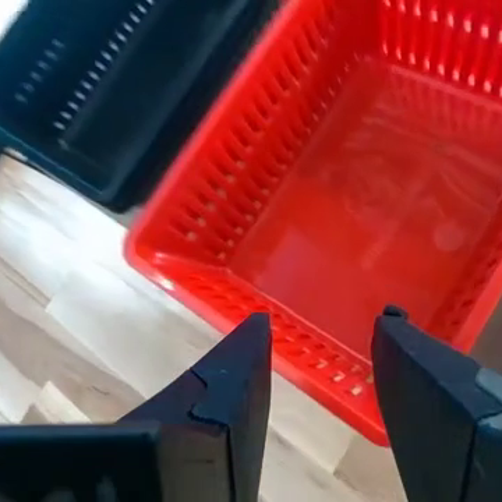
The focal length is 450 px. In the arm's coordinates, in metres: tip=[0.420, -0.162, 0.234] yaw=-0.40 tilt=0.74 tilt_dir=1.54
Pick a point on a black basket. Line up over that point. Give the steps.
Black basket: pixel (95, 85)
Where the gripper would land: (397, 377)
Error right in the picture ≈ -0.146 m
Error up in the picture ≈ 0.155 m
Picture right, in the arm's axes = (cos(yaw), sin(yaw)) = (cos(-0.40), sin(-0.40)) = (0.921, -0.389)
Picture up, in the arm's axes = (-sin(yaw), cos(yaw)) = (0.389, 0.921)
Move = error right × picture right + error up × picture up = -0.146 × (0.921, -0.389) + 0.155 × (0.389, 0.921) = (-0.074, 0.200) m
Target = tip + move = (0.420, -0.162) + (-0.074, 0.200) = (0.346, 0.038) m
Distance to move = √((-0.074)² + 0.200²) = 0.213 m
Lined up to begin with (within 0.02 m)? 0.213 ≥ 0.02, so no
